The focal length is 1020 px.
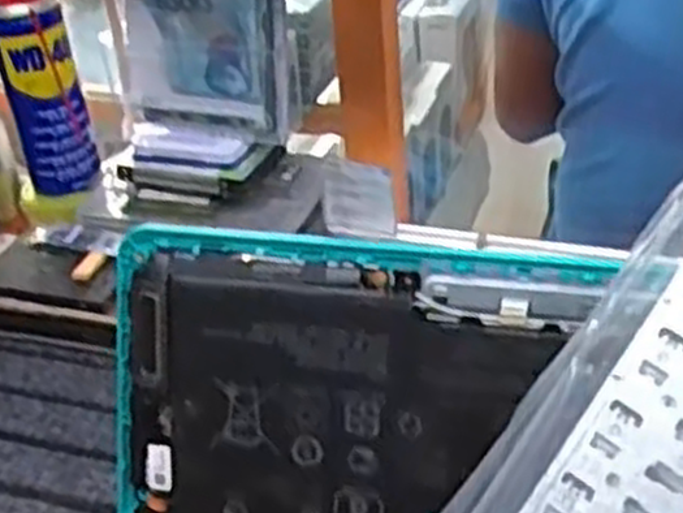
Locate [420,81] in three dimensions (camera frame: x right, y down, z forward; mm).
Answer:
(82, -180, 1048)

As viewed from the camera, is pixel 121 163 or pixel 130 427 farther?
pixel 121 163

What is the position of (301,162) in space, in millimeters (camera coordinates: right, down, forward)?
(-28, -66, 716)

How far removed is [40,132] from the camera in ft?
2.363

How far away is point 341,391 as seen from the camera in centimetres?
34.3

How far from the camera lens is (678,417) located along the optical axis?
20.7cm

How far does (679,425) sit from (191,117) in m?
0.546

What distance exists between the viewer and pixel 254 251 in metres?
0.347

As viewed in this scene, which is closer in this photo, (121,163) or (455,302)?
(455,302)

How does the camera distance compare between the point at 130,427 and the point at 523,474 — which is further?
the point at 130,427

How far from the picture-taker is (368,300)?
0.333 metres

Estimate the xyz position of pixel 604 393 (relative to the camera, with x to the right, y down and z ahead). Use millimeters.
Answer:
(55, 29, 214)

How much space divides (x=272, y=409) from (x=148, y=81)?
1.365 feet

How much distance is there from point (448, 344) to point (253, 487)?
8.9 centimetres

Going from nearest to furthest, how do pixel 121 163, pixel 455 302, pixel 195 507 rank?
pixel 455 302
pixel 195 507
pixel 121 163

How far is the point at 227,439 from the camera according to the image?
0.354 m

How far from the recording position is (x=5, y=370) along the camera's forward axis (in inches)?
26.03

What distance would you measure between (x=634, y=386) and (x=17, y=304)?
54.8 centimetres

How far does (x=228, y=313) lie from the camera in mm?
346

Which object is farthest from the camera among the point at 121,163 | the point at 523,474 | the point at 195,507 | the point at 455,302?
the point at 121,163

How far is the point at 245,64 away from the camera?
661mm

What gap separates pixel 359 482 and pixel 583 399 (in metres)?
0.144
